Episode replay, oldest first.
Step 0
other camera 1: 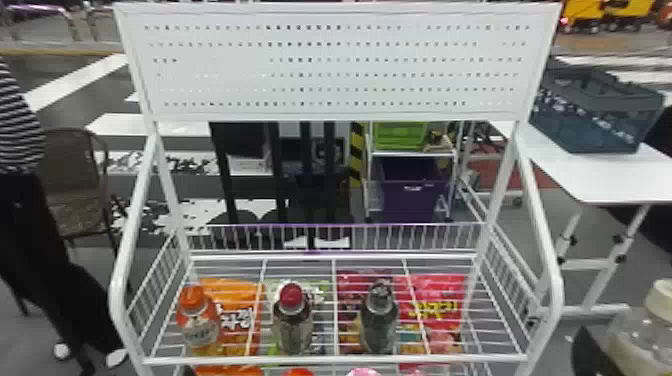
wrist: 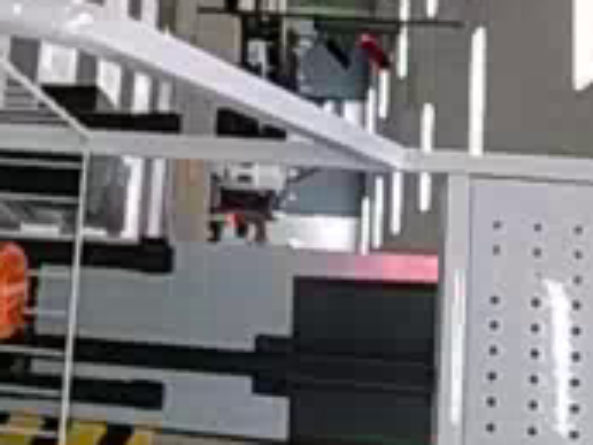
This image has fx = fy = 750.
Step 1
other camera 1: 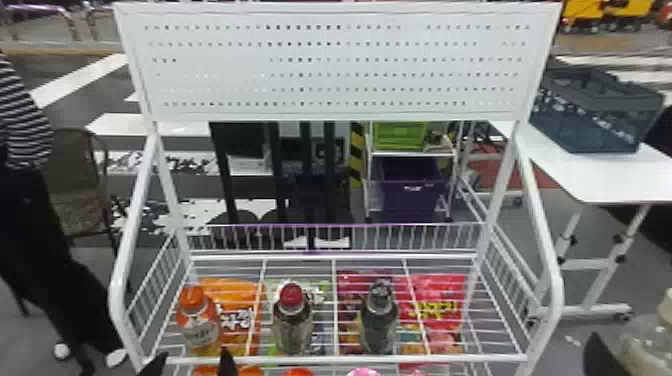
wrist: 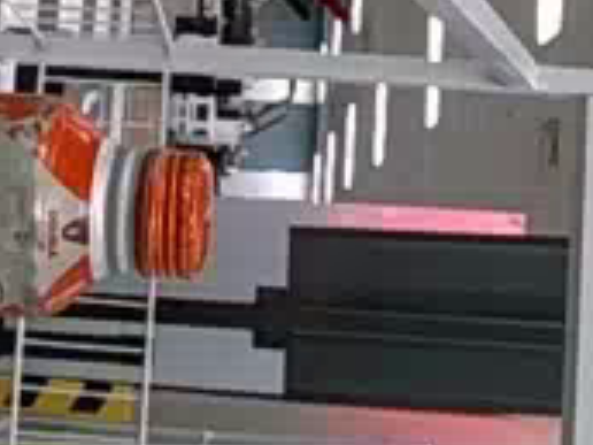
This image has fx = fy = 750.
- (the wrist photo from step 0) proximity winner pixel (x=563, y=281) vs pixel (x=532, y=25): Pixel (x=563, y=281)
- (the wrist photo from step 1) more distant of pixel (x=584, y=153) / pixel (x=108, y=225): Pixel (x=584, y=153)
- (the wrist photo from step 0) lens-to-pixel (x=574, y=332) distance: 19.9 inches
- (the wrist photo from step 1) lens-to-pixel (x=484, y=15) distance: 13.8 inches
